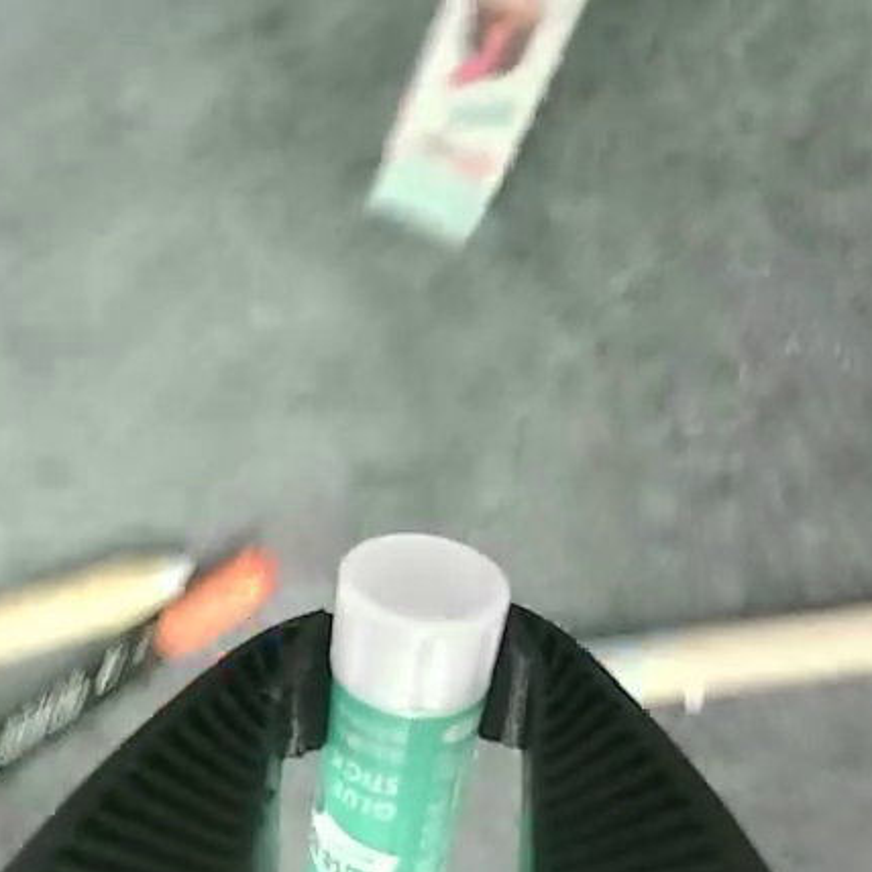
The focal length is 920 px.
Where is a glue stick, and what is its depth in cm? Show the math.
Pixel: (420, 610)
Edge pixels: (321, 751), (467, 768)
Size in the image = √((467 − 321)² + (768 − 751)²) = 147 px
Actual size ≈ 2.0 cm
Distance from the camera = focal length × actual size / size in the image = 920 × 2.0 / 147 = 12.5 cm
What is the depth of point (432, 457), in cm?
17.6
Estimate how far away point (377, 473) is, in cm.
17.9
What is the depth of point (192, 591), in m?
0.186
